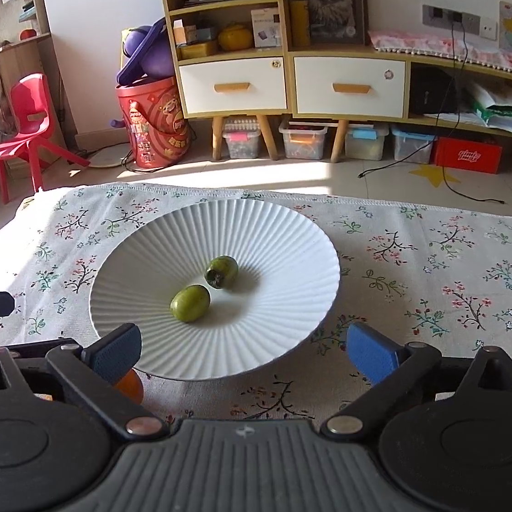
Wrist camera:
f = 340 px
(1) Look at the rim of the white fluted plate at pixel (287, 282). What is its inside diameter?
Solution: about 0.187 meters
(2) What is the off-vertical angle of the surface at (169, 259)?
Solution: about 65°
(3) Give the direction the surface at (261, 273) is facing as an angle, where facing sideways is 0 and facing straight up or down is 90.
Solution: about 64°
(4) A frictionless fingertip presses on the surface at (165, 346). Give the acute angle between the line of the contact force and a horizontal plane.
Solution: about 63°
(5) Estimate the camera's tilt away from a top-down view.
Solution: about 49°
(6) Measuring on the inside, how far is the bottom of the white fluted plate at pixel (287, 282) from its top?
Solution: about 0.036 meters
